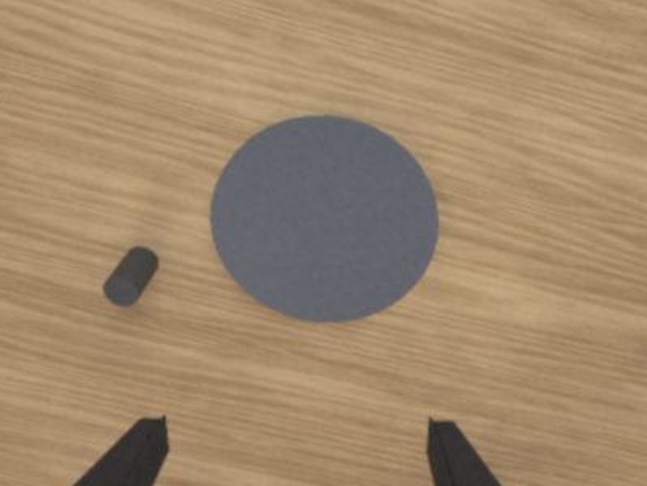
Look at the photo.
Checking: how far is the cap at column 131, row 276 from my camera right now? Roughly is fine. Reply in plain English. It's 25 cm away.
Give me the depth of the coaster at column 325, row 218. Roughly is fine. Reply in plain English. Roughly 25 cm from the viewpoint.
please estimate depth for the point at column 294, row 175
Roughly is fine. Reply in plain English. Maybe 24 cm.
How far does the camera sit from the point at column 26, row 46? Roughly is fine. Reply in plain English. 23 cm.
